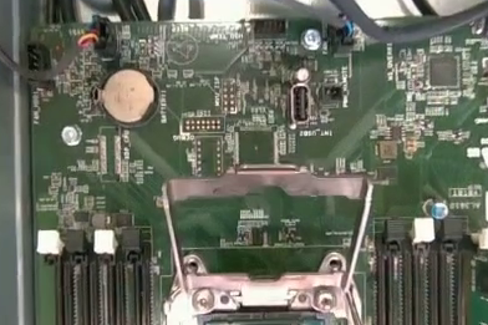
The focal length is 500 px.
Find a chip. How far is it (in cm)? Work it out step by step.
Position in the image: (442, 66)
Opposite edges: (443, 55), (443, 86)
Apparent size = 86 − 55 = 31 px
Actual size ≈ 1.2 cm
Distance = focal length × actual size / apparent size = 500 × 1.2 / 31 = 19.4 cm
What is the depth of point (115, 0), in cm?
20.2
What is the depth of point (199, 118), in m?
0.19
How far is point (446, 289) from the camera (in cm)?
18.8
